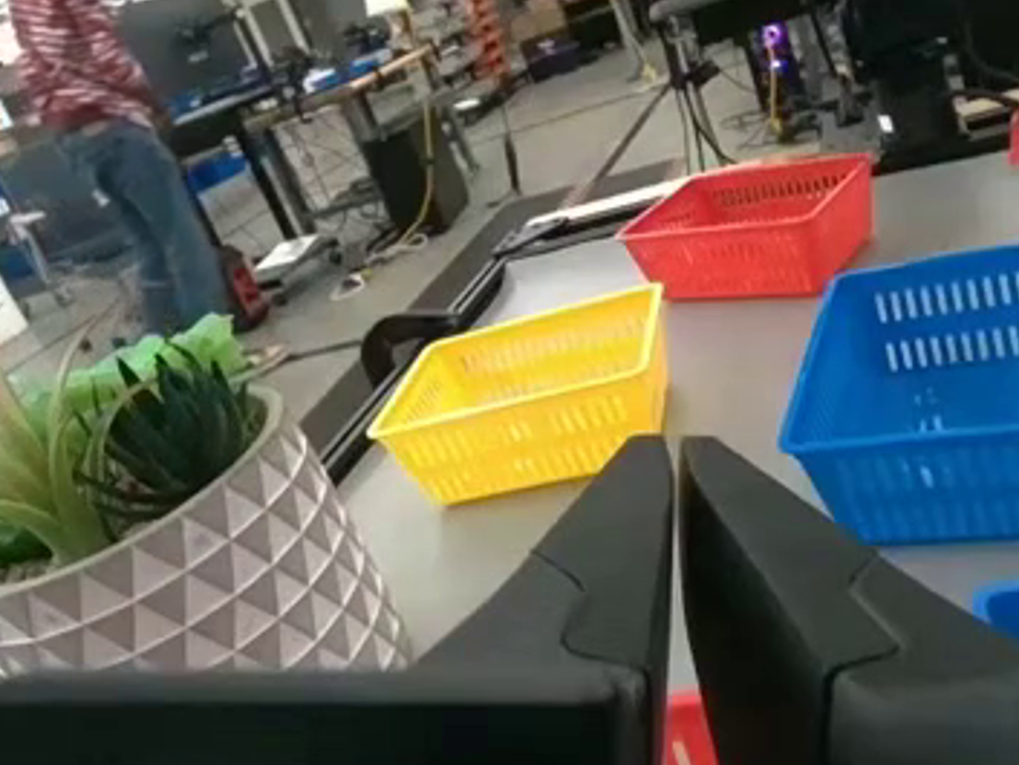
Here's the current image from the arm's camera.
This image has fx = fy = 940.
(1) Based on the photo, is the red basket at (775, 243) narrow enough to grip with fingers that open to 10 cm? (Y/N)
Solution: N
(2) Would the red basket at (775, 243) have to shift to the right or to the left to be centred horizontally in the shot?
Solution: left
